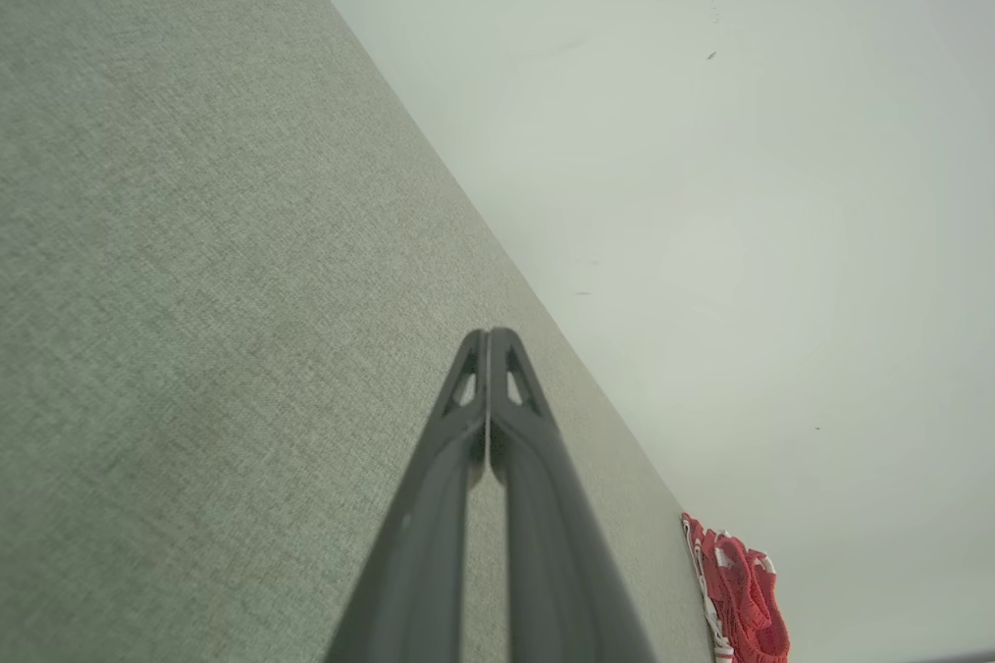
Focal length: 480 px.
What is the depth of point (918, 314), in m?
0.60
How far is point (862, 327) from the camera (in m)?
0.63
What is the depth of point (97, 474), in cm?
12.6
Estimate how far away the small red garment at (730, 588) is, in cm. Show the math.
True size ≈ 8.3 cm
Edge pixels: (705, 595), (776, 576)
Size in pixels = √((776 - 705)² + (595 - 576)²) = 73 px
Distance from the camera = focal length · true size / size in pixels = 480 · 8.3 / 73 = 54.6 cm
